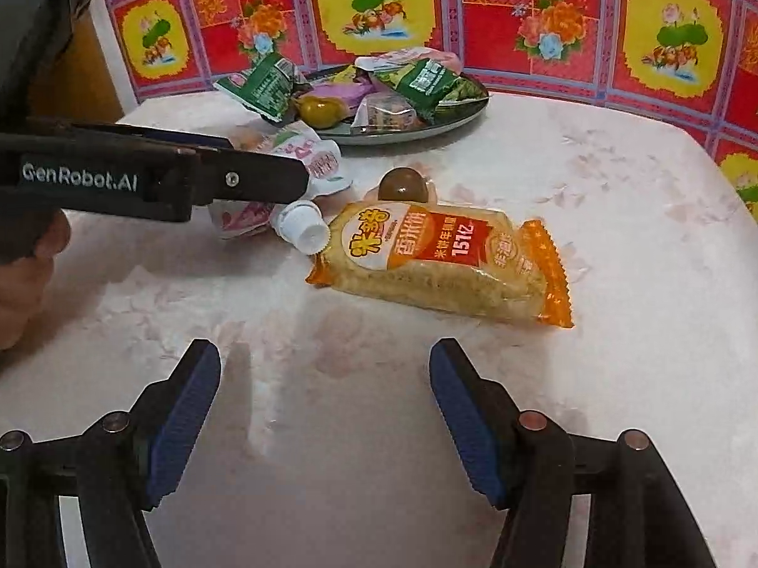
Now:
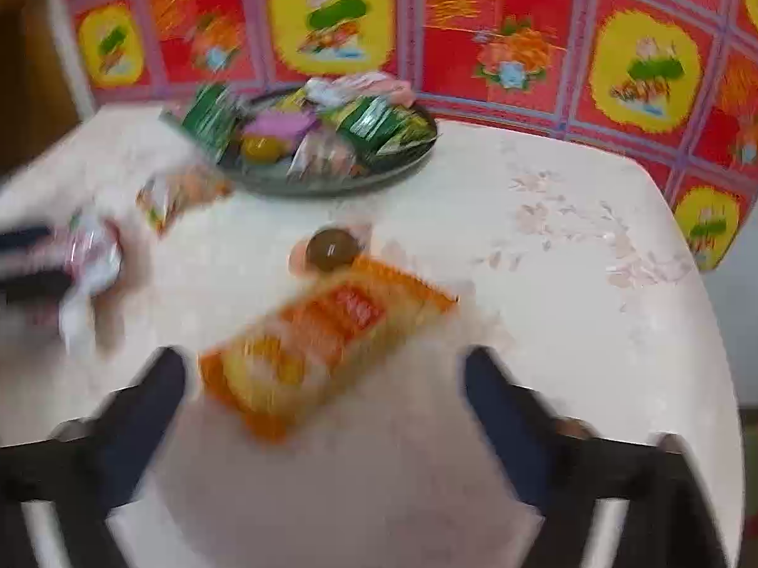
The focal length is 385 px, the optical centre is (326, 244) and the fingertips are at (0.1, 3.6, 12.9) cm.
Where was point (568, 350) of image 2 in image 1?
[641, 274]
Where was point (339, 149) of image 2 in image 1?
[399, 105]
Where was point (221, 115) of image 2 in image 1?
[279, 81]
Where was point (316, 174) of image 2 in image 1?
[380, 127]
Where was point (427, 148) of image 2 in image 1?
[481, 106]
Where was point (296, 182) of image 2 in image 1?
[360, 134]
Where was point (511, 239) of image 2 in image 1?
[571, 182]
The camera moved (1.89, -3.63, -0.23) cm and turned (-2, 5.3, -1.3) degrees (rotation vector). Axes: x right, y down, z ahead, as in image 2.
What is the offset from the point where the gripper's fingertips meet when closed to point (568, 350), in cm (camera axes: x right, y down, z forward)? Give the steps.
Same point in image 1: (641, 274)
Lens distortion: too large to triangulate
Estimated depth ≈ 14.5 cm
Right of the camera ≈ 11.0 cm
Down from the camera ≈ 4.8 cm
From the fingertips = (right, down, depth) - fingertips = (11.0, 4.8, 14.5) - (0.1, 3.6, 12.9) = (10.9, 1.2, 1.6) cm
Between the fingers? no
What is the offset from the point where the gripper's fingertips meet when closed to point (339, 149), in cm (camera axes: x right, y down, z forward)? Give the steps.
Same point in image 1: (399, 105)
Lens distortion: too large to triangulate
Estimated depth ≈ 23.0 cm
Right of the camera = (x - centre x) · depth / focal length = (339 - 326) · 23.0 / 385 = 0.8 cm
Down from the camera = (y - centre y) · depth / focal length = (149 - 244) · 23.0 / 385 = -5.7 cm
From the fingertips = (right, down, depth) - fingertips = (0.8, -5.7, 23.0) - (0.1, 3.6, 12.9) = (0.7, -9.3, 10.1) cm
Between the fingers? no
